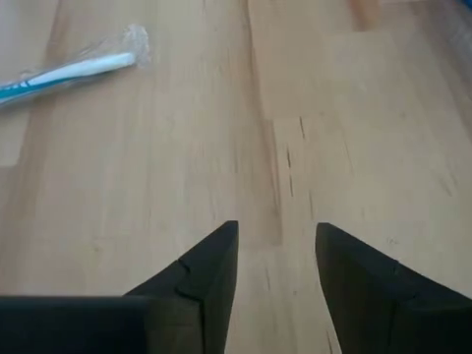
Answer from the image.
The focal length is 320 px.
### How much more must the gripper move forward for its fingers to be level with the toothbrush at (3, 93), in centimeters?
about 9.3 centimeters

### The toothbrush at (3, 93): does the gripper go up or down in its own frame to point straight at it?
up

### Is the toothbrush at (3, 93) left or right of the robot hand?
left

